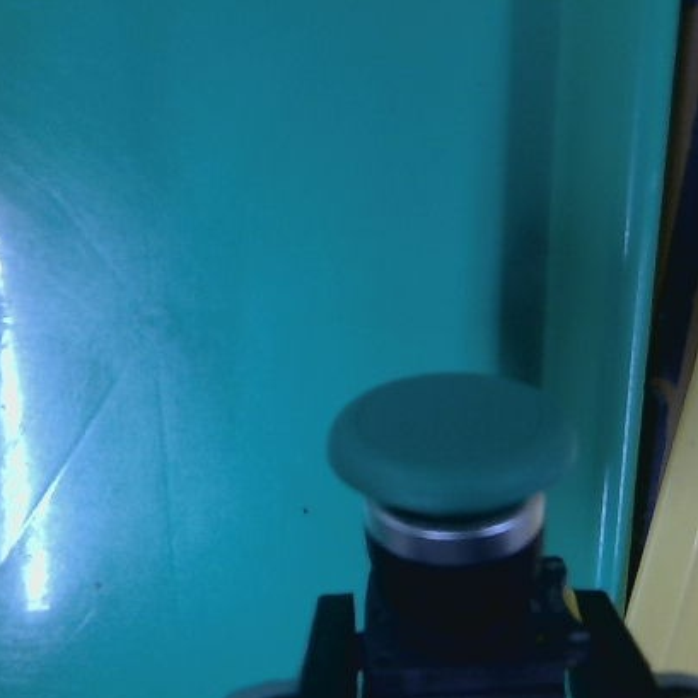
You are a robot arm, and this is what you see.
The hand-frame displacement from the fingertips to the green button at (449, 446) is 0.004 m to the left, 0.045 m up and 0.021 m back.
